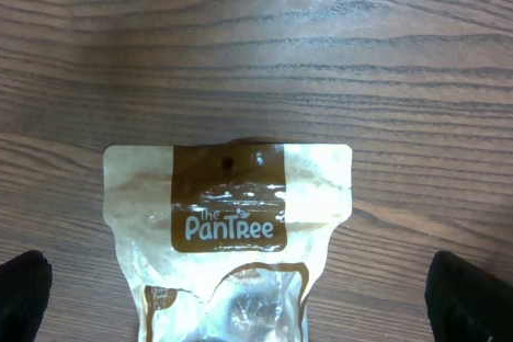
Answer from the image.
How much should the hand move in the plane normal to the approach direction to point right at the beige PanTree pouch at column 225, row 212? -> left by 0.004 metres, then down by 0.058 metres
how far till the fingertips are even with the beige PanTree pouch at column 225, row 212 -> 0.104 metres
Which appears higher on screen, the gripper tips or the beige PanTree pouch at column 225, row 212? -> the beige PanTree pouch at column 225, row 212
